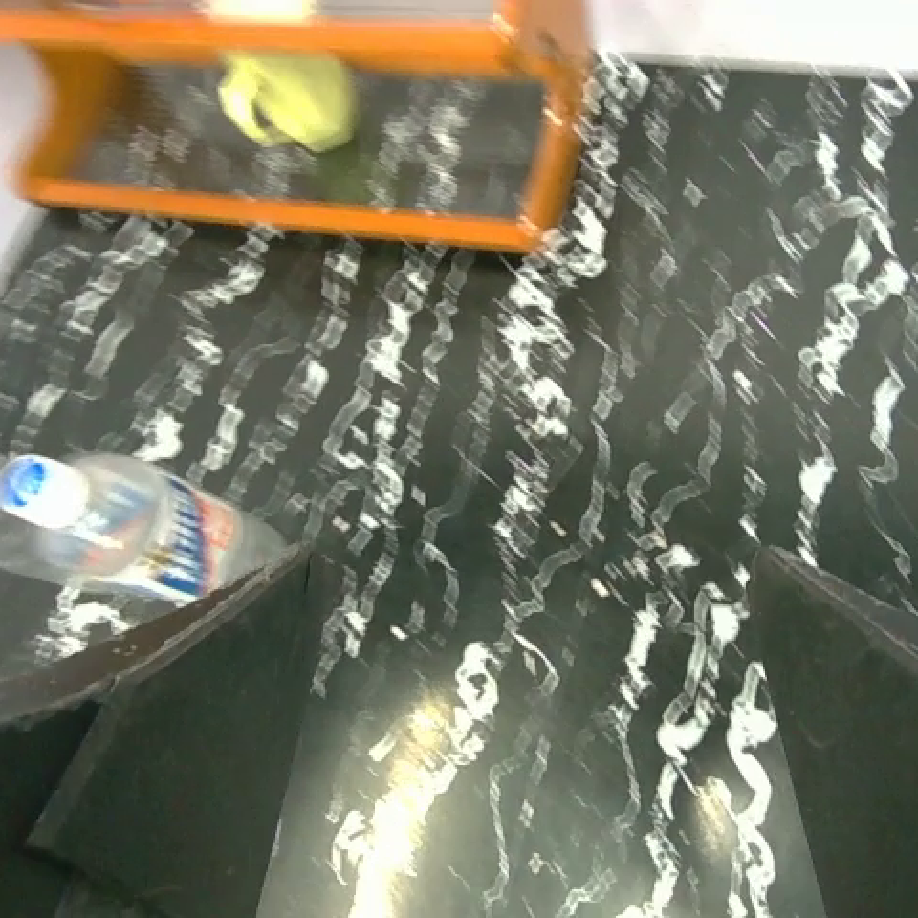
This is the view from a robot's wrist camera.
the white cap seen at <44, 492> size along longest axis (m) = 0.041
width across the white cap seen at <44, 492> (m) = 0.029
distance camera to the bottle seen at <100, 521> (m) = 0.366
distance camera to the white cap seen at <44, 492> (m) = 0.345
